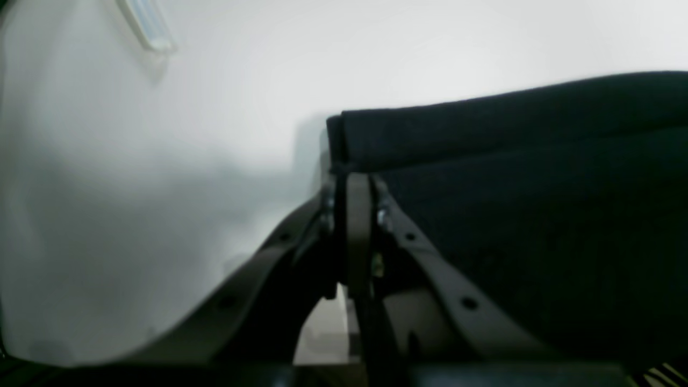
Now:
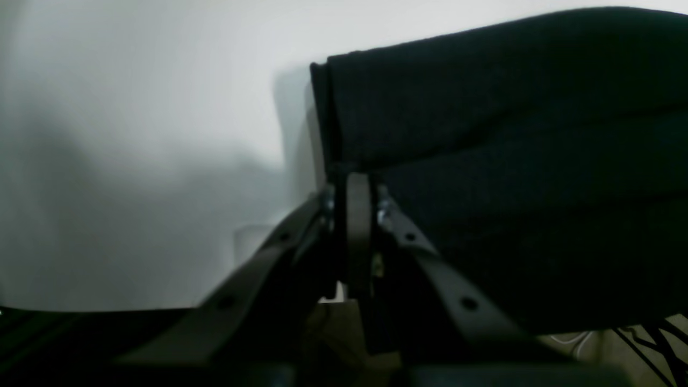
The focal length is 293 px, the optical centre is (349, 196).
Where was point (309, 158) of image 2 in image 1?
hidden
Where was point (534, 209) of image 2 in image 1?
[516, 279]
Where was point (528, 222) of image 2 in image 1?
[511, 291]
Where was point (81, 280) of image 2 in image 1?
[85, 331]
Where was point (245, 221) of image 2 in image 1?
hidden
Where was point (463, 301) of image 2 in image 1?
on the gripper
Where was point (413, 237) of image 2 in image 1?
on the gripper
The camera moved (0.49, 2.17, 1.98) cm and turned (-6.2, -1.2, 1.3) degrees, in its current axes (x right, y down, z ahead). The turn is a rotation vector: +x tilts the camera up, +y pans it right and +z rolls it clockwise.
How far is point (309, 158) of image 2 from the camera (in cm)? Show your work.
Same point in image 1: hidden, so can't triangulate
Estimated depth ≈ 17.8 cm
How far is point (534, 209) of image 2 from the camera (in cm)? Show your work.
Same point in image 1: (516, 279)
Lens distortion: small
Without the rotation = (516, 279) rotated by (6.2, 1.2, -1.3) degrees = (522, 243)
Shift in y = 243 - 209 = 34 px
Pixels from centre = 243 - 196 = 47 px
Depth = (focal length * move down - pixels from centre * move ahead) / shift = (293 * 2.17 - 47 * 1.98) / 34 = (635.81 - 93.06) / 34 = 542.75 / 34 = 16.0 cm
